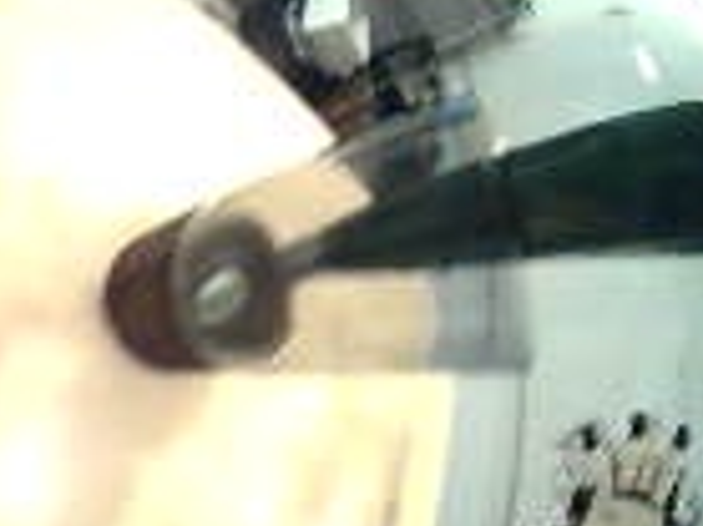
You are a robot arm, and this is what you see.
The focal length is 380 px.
Can you estimate how far the surface at (391, 412) is from the surface at (214, 154)? Answer in cm. Round it. Don't use digits. Answer: Fifty centimetres.
Assess if the surface at (371, 93) is at a larger distance from the camera than the surface at (391, 412). Answer: Yes.
Give me the depth of the surface at (290, 118). Answer in cm. Round it. Don't use digits. Answer: Fifty-four centimetres.
does the surface at (467, 225) sit further than 8.2 centimetres away from the lens Answer: Yes.
Where along the depth axis is the surface at (204, 412), counting from the camera? Answer in cm. Round it. Don't use digits. Answer: Twenty-nine centimetres.
What's the straight distance from the surface at (467, 225) over to the surface at (290, 118)? Answer in cm. Round it. Don't use digits. Answer: Forty-six centimetres.
Is the surface at (2, 42) less than 12 centimetres away from where the picture was taken? Answer: No.
I want to know how far the surface at (214, 154) is from the camera. Answer in cm. Round it. Don't use digits. Answer: Thirty-eight centimetres.
